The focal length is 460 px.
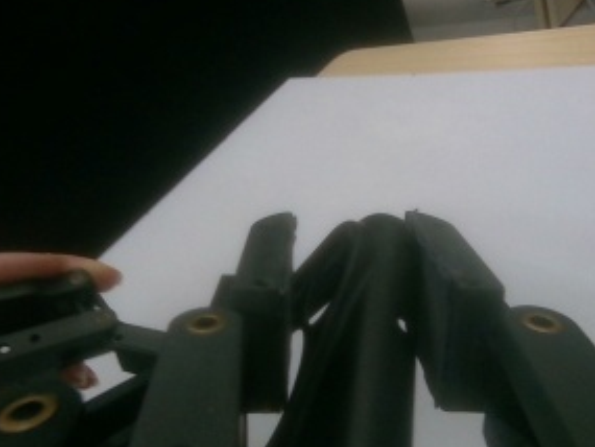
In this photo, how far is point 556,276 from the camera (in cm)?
22.0

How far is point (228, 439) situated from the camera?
4.9cm

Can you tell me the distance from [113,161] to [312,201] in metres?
0.735

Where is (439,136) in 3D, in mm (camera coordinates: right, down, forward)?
(110, -67, 347)

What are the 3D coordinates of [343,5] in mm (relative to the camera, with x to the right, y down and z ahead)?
(145, -684, 1409)

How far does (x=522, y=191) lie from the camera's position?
270mm

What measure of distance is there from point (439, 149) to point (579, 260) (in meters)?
0.141

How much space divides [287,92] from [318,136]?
0.137m

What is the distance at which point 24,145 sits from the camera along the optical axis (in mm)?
849

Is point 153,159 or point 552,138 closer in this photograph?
point 552,138

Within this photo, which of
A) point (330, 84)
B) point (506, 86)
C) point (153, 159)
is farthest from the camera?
point (153, 159)

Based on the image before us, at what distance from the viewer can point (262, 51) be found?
4.296 feet

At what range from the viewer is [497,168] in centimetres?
29.2

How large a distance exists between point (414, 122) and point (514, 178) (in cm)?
12.0

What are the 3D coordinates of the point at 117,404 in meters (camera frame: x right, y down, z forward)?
(-0.025, 0.025, 0.063)

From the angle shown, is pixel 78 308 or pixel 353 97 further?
pixel 353 97

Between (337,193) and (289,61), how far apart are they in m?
1.122

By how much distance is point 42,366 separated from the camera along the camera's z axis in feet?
0.537

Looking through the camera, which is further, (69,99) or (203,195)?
(69,99)

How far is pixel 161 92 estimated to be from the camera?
1.075 m

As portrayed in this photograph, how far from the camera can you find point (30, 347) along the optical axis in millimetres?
161

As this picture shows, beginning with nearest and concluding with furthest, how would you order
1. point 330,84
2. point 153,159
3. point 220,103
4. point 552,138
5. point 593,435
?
point 593,435, point 552,138, point 330,84, point 153,159, point 220,103

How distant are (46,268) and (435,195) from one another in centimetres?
23.0
